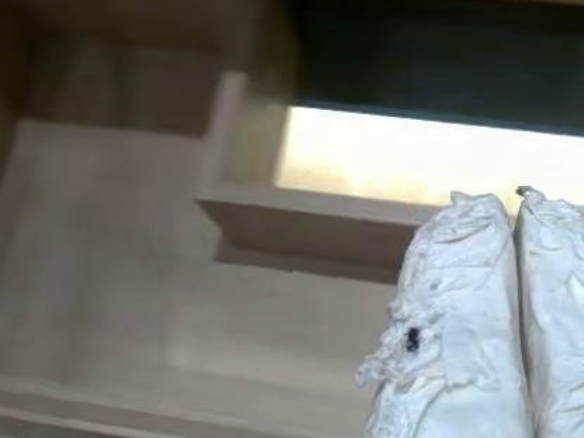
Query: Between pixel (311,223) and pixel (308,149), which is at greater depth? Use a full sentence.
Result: Of the pair pixel (311,223) and pixel (308,149), the one farther out is pixel (308,149).
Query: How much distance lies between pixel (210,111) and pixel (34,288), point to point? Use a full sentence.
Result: distance from pixel (210,111) to pixel (34,288) is roughly 23.2 cm
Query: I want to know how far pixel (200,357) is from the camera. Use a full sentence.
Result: The distance between the camera and pixel (200,357) comes out to 81.7 cm.
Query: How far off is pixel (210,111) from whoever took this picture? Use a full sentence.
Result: From the lens, pixel (210,111) is about 90.6 cm away.
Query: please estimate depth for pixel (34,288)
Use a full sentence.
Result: Seen from the camera, pixel (34,288) lies at a depth of 87.7 cm.
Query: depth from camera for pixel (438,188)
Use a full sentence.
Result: Along the camera's viewing axis, pixel (438,188) is 85.7 cm out.
